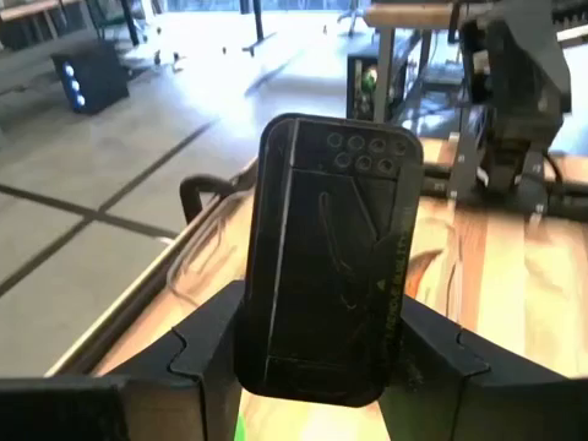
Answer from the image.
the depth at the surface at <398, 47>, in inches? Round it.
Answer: 86 in
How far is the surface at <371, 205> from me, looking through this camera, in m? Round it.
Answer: 0.08 m
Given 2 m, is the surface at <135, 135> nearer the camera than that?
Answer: nope
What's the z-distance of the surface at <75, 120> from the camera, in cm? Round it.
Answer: 322 cm
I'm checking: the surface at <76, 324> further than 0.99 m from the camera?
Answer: yep
